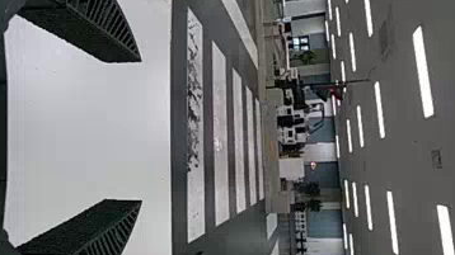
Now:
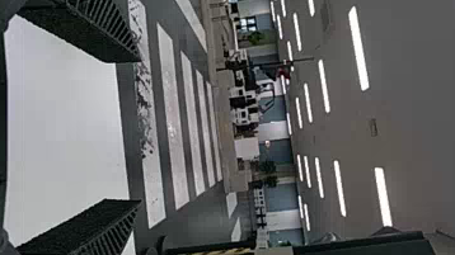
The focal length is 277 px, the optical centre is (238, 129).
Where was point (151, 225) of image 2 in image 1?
[190, 239]
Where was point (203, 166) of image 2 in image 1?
[246, 184]
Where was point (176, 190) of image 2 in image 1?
[217, 206]
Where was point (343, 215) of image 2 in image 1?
[395, 253]
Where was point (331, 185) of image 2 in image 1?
[382, 218]
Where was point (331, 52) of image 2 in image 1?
[389, 74]
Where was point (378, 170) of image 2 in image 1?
[441, 209]
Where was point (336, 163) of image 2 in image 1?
[389, 193]
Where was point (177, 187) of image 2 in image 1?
[218, 202]
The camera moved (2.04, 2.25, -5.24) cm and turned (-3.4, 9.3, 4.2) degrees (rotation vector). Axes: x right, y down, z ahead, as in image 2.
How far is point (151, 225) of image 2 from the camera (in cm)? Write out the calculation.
Same point in image 1: (190, 239)
Lens distortion: small
Without the rotation = (190, 239) rotated by (3.4, -9.3, -4.2) degrees = (152, 229)
Parallax in y = 229 - 225 = 4 px, too small to triangulate
Estimated depth ≈ 245.8 cm
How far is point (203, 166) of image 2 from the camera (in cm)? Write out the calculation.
Same point in image 1: (246, 184)
Lens distortion: small
Without the rotation = (246, 184) rotated by (3.4, -9.3, -4.2) degrees = (204, 168)
Parallax in y = 168 - 166 = 2 px, too small to triangulate
Estimated depth ≈ 477.3 cm
